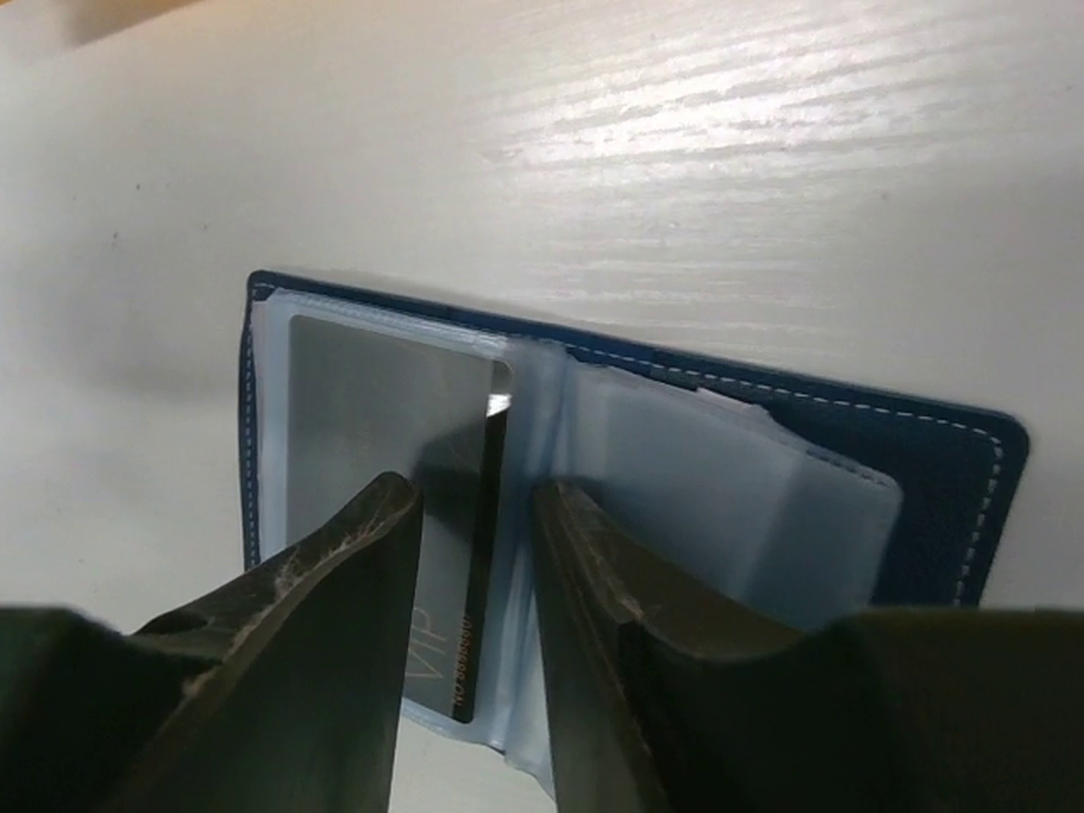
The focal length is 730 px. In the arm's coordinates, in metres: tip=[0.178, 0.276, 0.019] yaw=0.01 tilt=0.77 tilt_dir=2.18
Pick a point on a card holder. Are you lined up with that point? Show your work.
Card holder: at (785, 478)
Spot straight below the gripper: (480, 489)
Offset right in the picture: about 0.058 m
Offset up in the picture: about 0.010 m
Picture right, in the arm's axes = (cos(yaw), sin(yaw)) = (cos(0.01), sin(0.01)) = (1.000, 0.010)
Picture up, in the arm's axes = (-sin(yaw), cos(yaw)) = (-0.010, 1.000)
Move = offset right * picture right + offset up * picture up = 0.058 * (1.000, 0.010) + 0.010 * (-0.010, 1.000) = (0.058, 0.011) m
New position = tip + move = (0.178, 0.276) + (0.058, 0.011) = (0.236, 0.287) m
Length of the move = sqrt(0.058^2 + 0.011^2) = 0.059 m
Lined up (within 0.02 m)? 0.059 >= 0.02, so no
